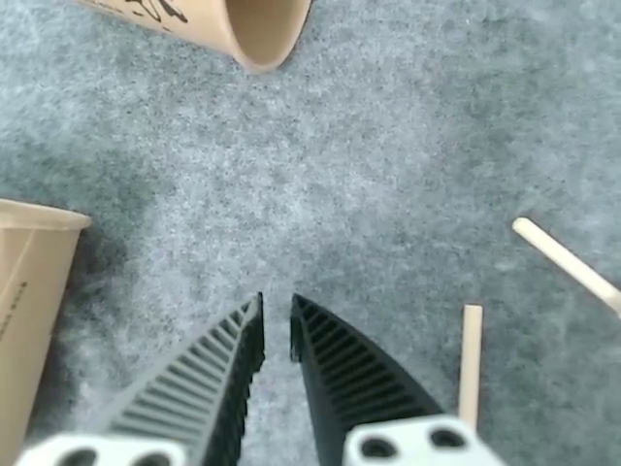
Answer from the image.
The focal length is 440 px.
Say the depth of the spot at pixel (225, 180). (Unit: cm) 15.9 cm
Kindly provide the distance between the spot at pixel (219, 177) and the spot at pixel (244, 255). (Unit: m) 0.030 m
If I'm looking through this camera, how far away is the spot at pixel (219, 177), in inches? 6.3 in
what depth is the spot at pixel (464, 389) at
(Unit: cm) 14.3 cm
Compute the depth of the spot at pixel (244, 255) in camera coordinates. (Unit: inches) 6.1 in
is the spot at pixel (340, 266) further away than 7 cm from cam yes
